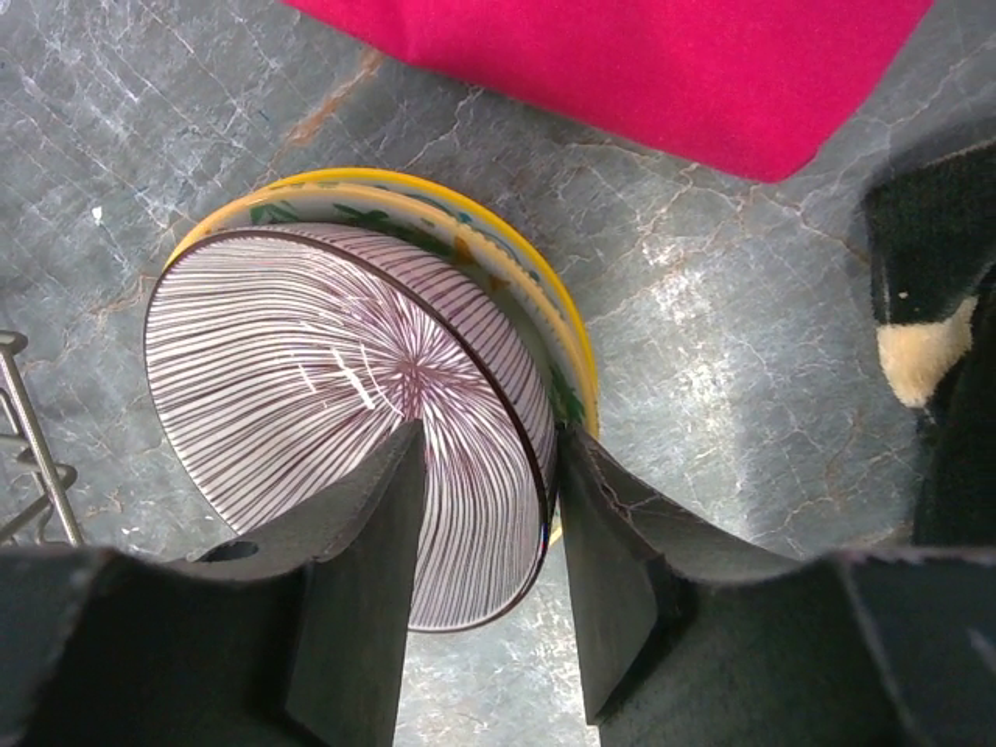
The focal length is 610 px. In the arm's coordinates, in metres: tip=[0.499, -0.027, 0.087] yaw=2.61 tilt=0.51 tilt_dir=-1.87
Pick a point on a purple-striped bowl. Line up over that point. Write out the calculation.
Purple-striped bowl: at (343, 420)
Spot straight below the gripper: (492, 434)
Gap right in the image: about -0.044 m
Gap up in the image: about -0.005 m, after correcting for the viewing angle (in raw pixels, the point is above the landing spot)
Image right, in the arm's axes = (cos(yaw), sin(yaw)) = (cos(2.61), sin(2.61)) = (-0.862, 0.507)
Image up, in the arm's axes = (-sin(yaw), cos(yaw)) = (-0.507, -0.862)
Move = gap right * image right + gap up * image up = -0.044 * (-0.862, 0.507) + (-0.005) * (-0.507, -0.862) = (0.040, -0.018) m
Goal = tip + move = (0.499, -0.027) + (0.040, -0.018) = (0.539, -0.045) m
Length of the move = sqrt(0.040^2 + (-0.018)^2) = 0.044 m
Lined up already (within 0.02 m)? 0.044 >= 0.02, so no
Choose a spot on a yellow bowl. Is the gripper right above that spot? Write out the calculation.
Yellow bowl: at (467, 203)
Spot straight below the gripper: (492, 434)
Gap right in the image: about -0.007 m
Gap up in the image: about 0.056 m
Image right, in the arm's axes = (cos(yaw), sin(yaw)) = (cos(2.61), sin(2.61)) = (-0.862, 0.507)
Image up, in the arm's axes = (-sin(yaw), cos(yaw)) = (-0.507, -0.862)
Move = gap right * image right + gap up * image up = -0.007 * (-0.862, 0.507) + 0.056 * (-0.507, -0.862) = (-0.022, -0.052) m
Goal = tip + move = (0.499, -0.027) + (-0.022, -0.052) = (0.477, -0.079) m
Length of the move = sqrt((-0.022)^2 + (-0.052)^2) = 0.056 m
Lined up (within 0.02 m)? 0.056 >= 0.02, so no
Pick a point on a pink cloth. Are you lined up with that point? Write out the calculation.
Pink cloth: at (652, 63)
Spot straight below the gripper: (492, 434)
Gap right in the image: about 0.035 m
Gap up in the image: about 0.087 m
Image right, in the arm's axes = (cos(yaw), sin(yaw)) = (cos(2.61), sin(2.61)) = (-0.862, 0.507)
Image up, in the arm's axes = (-sin(yaw), cos(yaw)) = (-0.507, -0.862)
Move = gap right * image right + gap up * image up = 0.035 * (-0.862, 0.507) + 0.087 * (-0.507, -0.862) = (-0.074, -0.057) m
Goal = tip + move = (0.499, -0.027) + (-0.074, -0.057) = (0.425, -0.084) m
Length of the move = sqrt((-0.074)^2 + (-0.057)^2) = 0.093 m
Lined up (within 0.02 m)? 0.093 >= 0.02, so no
